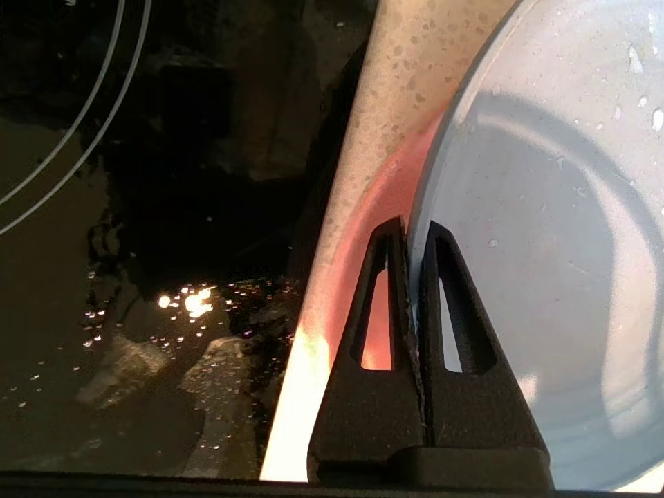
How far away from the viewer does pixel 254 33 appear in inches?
5.37

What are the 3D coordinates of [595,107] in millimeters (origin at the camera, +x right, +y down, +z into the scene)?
(86, -46, 140)

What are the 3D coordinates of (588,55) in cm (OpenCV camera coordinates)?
(7.8, -5.9, 13.2)

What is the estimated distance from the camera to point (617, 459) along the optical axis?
179 millimetres

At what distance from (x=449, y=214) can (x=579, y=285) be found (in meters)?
0.066

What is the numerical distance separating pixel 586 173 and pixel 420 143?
5.9 centimetres

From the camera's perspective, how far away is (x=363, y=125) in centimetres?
14.7

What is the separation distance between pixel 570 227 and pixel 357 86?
8.8 cm

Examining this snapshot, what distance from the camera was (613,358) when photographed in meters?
0.176

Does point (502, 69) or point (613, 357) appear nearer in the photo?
point (502, 69)

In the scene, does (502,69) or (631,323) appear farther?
(631,323)

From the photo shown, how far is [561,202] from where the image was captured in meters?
0.148

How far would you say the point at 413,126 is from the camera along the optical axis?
14.2 cm

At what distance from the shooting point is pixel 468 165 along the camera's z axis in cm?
13.2

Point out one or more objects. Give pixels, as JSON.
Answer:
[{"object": "black stovetop", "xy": [55, 277]}]

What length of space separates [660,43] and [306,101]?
0.116m

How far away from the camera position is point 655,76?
0.142 m
